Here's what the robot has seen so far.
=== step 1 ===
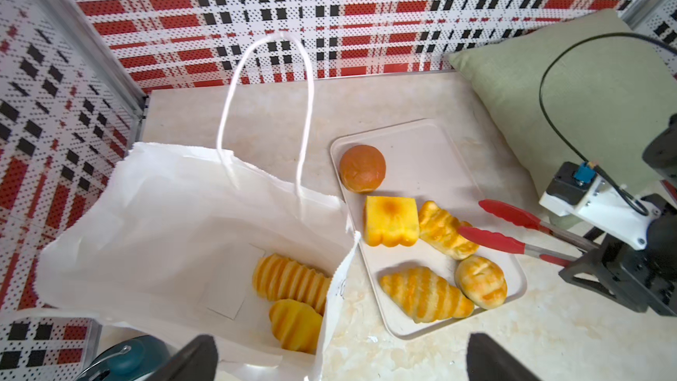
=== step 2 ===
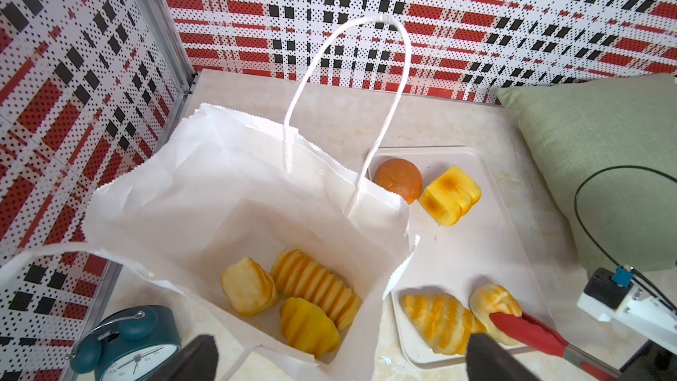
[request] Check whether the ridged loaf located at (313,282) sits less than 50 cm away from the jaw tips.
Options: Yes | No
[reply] Yes
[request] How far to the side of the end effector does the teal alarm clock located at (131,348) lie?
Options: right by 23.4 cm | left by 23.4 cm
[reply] left by 23.4 cm
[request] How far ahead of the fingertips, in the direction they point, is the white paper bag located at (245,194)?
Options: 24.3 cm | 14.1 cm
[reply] 24.3 cm
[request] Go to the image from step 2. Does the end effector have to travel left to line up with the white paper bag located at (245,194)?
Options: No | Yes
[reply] Yes
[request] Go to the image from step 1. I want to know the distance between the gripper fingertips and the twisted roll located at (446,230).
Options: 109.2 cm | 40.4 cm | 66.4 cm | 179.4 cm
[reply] 40.4 cm
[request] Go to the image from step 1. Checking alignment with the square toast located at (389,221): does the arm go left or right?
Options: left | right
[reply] right
